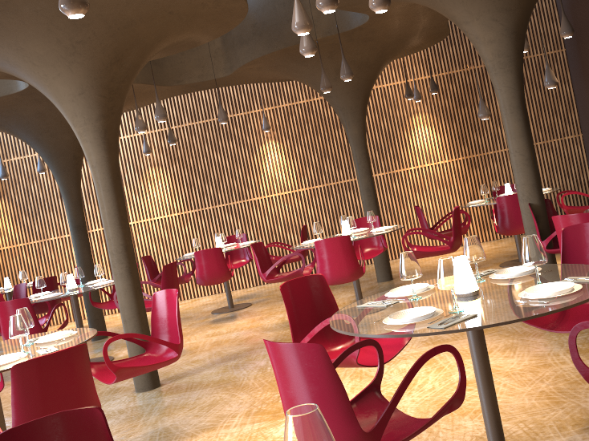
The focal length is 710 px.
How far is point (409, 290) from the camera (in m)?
4.655
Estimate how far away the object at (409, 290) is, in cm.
466.2
